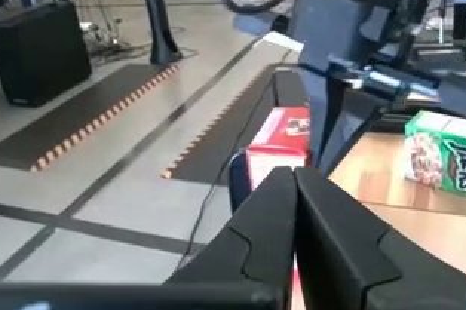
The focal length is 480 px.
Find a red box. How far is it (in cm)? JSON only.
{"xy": [278, 146], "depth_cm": 34.1}
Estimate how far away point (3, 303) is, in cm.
3.5
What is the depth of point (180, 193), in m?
2.12
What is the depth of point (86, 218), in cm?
202.6
